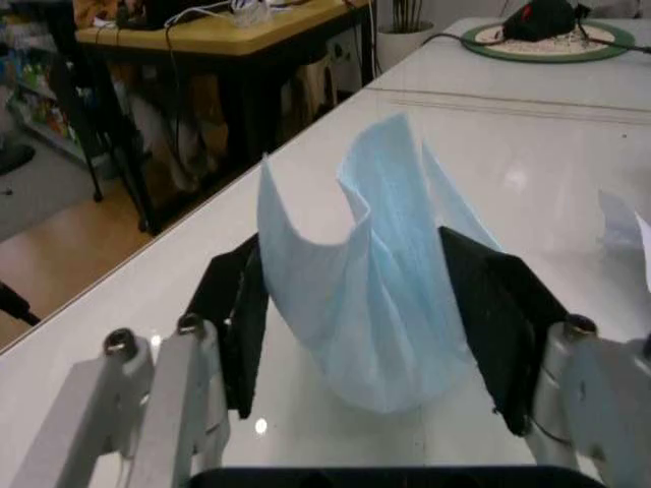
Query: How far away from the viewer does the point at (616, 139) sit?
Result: 10.2 inches
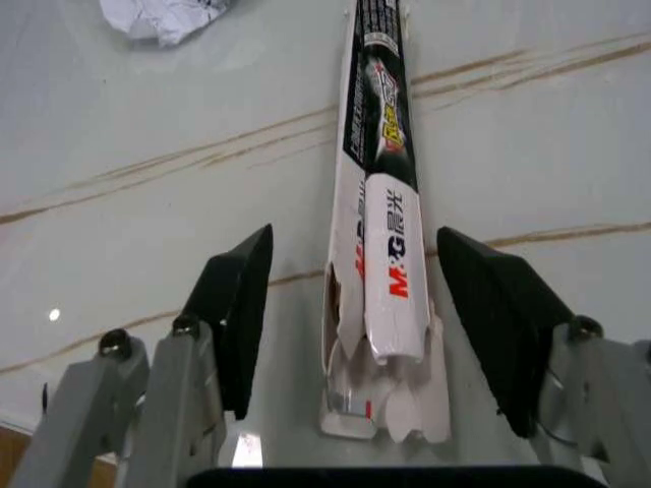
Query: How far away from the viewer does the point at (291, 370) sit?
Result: 4.8 inches
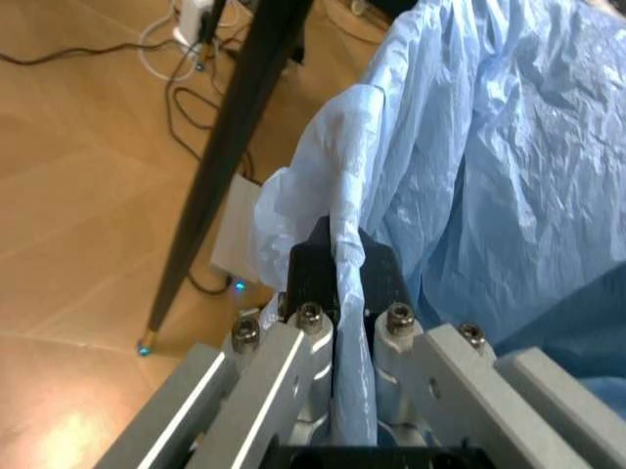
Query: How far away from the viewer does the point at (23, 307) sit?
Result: 25.7 inches
